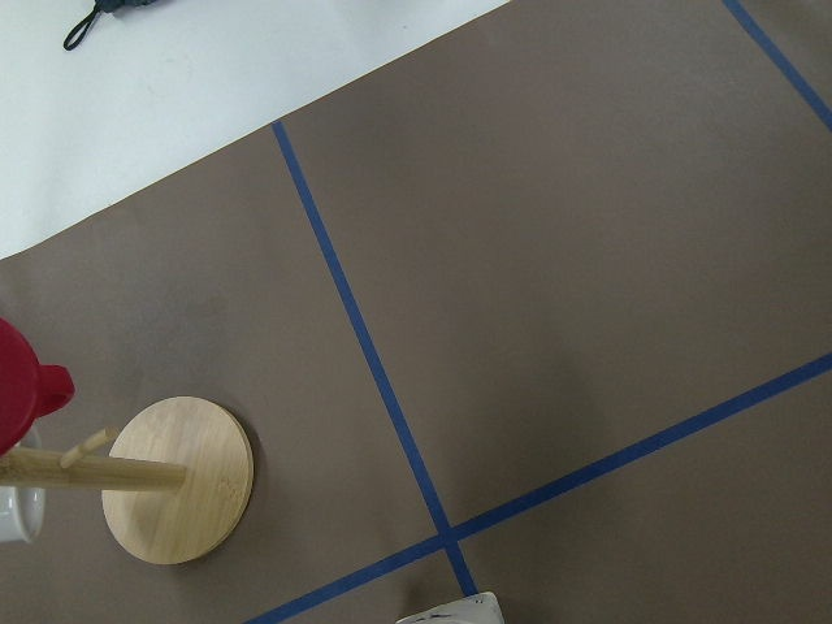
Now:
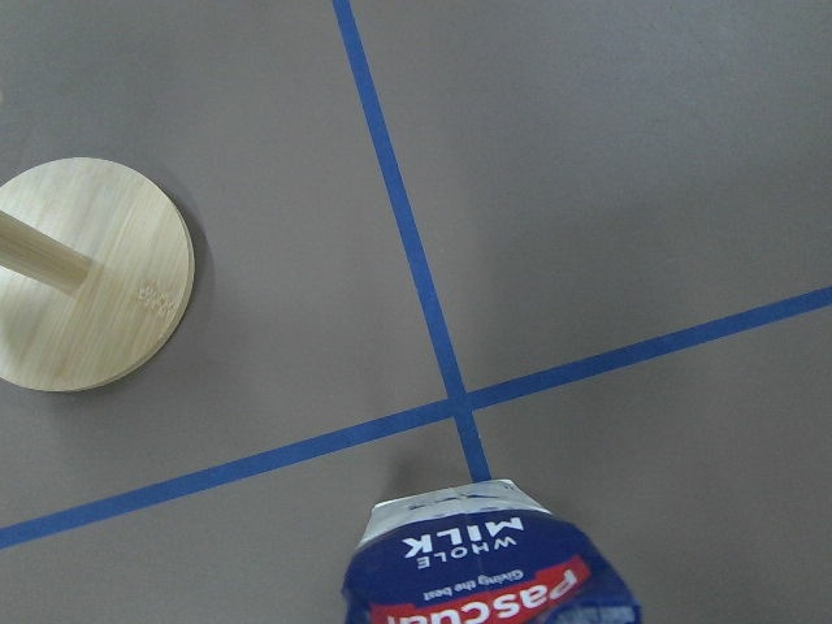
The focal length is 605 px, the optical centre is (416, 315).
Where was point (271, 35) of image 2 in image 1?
[285, 285]
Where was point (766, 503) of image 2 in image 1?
[695, 588]
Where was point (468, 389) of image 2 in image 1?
[452, 525]
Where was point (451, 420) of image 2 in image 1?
[443, 550]
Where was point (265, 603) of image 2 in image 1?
out of view
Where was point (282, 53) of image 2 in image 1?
[294, 296]
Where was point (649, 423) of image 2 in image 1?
[591, 534]
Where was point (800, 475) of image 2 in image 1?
[720, 561]
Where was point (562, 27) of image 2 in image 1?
[484, 238]
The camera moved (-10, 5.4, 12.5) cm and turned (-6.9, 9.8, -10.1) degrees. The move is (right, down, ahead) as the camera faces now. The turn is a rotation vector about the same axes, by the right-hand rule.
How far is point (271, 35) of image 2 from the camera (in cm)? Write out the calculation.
Same point in image 1: (285, 285)
Lens distortion: small
Corrected for the turn = (285, 285) rotated by (6.9, -9.8, 10.1) degrees = (183, 174)
Shift in y = 174 - 35 = 139 px
Pixels from centre = 174 - 315 = -141 px
Depth = (focal length × move down - pixels from centre × move ahead) / shift = (605 × 5.4 - (-141) × 12.5) / 139 = (3267 - (-1762.5)) / 139 = 5029.5 / 139 = 36.2 cm
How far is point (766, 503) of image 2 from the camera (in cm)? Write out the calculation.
Same point in image 1: (695, 588)
Lens distortion: small
Corrected for the turn = (695, 588) rotated by (6.9, -9.8, 10.1) degrees = (528, 524)
Shift in x = 528 - 766 = -238 px
Pixels from centre = 528 - 416 = 112 px
Depth = (focal length × move right - pixels from centre × move ahead) / shift = (605 × (-10) - 112 × 12.5) / (-238) = (-6050 - 1400) / (-238) = -7450 / (-238) = 31.3 cm
